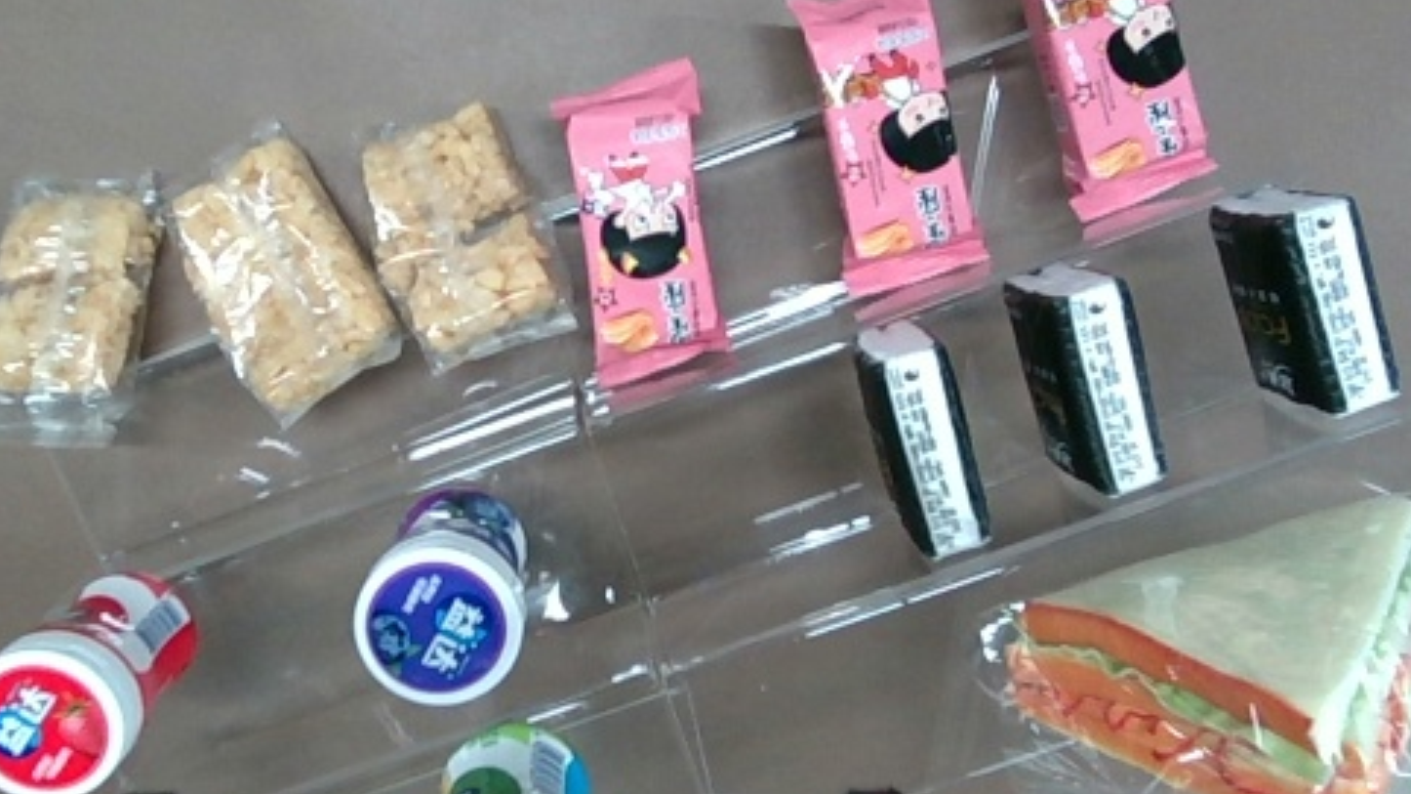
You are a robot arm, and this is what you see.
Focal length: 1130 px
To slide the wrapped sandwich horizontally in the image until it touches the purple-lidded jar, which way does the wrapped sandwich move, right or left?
left
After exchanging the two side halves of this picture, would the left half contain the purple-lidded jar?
no
